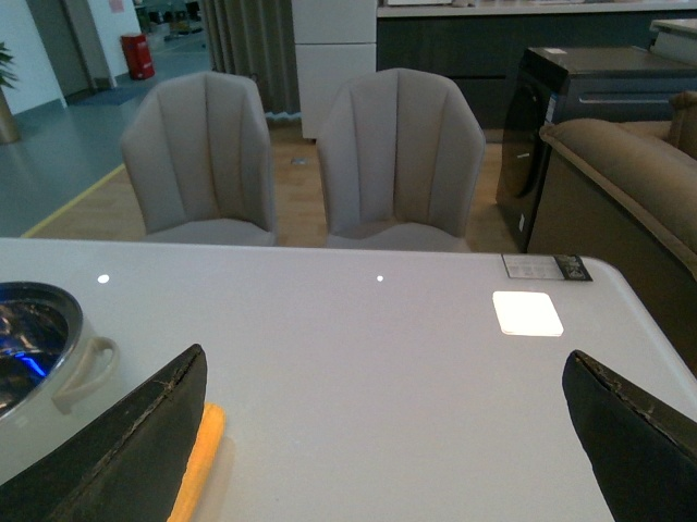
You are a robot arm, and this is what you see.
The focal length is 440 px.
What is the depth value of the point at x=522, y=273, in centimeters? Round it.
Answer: 74 cm
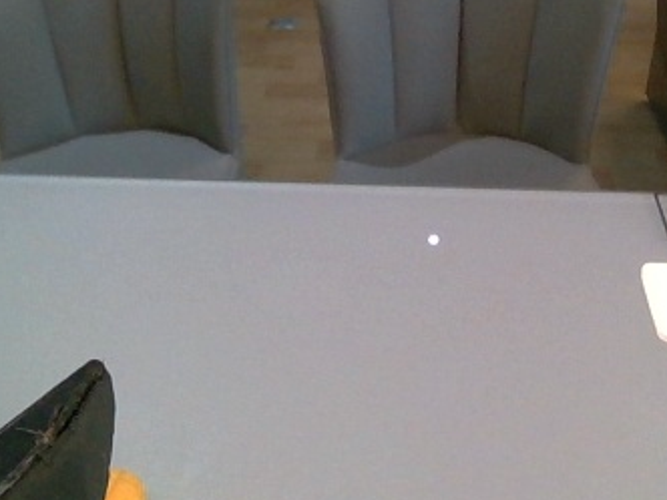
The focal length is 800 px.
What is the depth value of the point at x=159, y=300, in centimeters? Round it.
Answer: 68 cm
